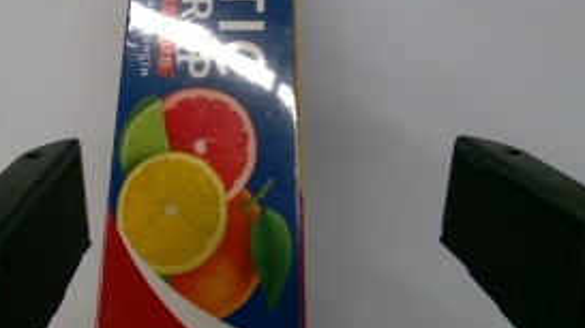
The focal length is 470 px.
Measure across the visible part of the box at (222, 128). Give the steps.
True size ≈ 4.9 cm
Endpoints: (116, 128), (296, 128)
Apparent size = 296 - 116 = 180 px
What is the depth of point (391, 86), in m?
0.192
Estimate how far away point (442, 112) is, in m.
0.188
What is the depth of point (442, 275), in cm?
16.9
